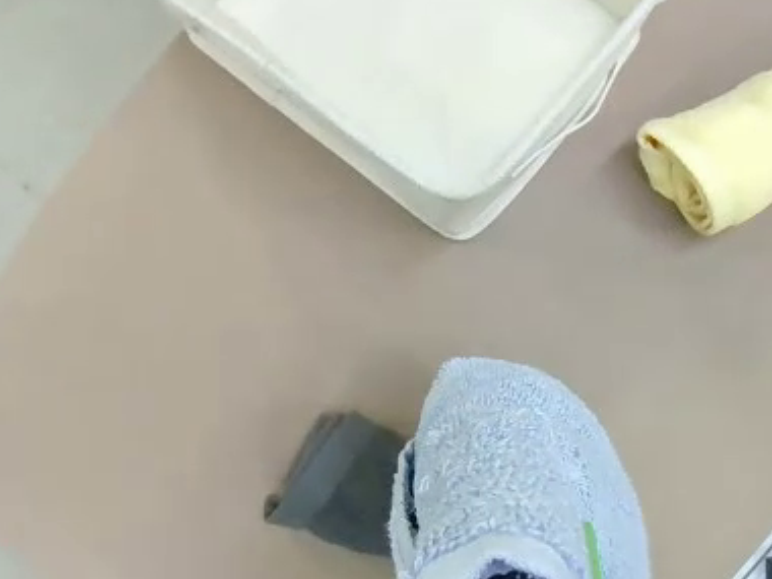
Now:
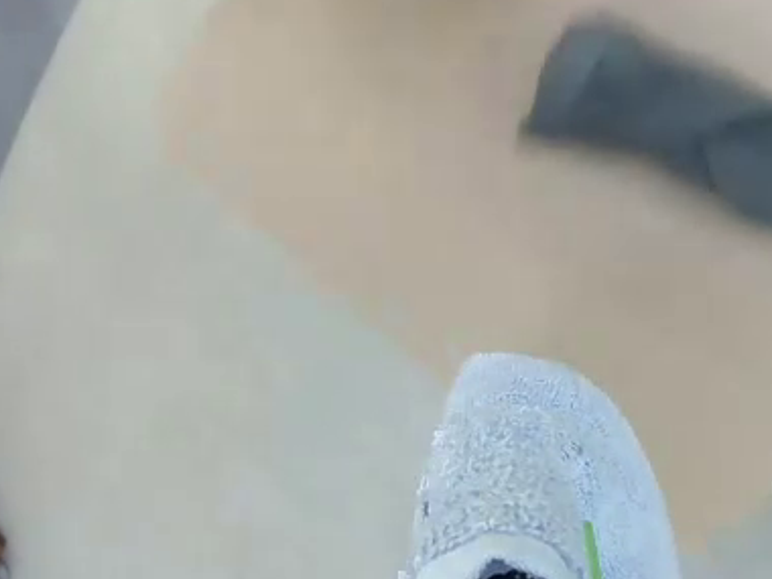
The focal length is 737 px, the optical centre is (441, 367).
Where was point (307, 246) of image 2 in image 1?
out of view
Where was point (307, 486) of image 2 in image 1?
out of view
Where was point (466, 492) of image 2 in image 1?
on the gripper
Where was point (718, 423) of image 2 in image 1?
out of view
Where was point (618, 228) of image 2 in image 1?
out of view
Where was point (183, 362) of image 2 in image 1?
out of view
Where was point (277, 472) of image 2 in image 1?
out of view
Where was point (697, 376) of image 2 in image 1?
out of view
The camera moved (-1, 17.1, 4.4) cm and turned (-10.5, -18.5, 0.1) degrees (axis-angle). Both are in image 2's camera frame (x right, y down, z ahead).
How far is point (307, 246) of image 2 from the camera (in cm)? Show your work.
Match in image 1: out of view, so can't triangulate
Estimated depth ≈ 58.0 cm
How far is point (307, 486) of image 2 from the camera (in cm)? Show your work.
Match in image 1: out of view, so can't triangulate
Estimated depth ≈ 167.4 cm
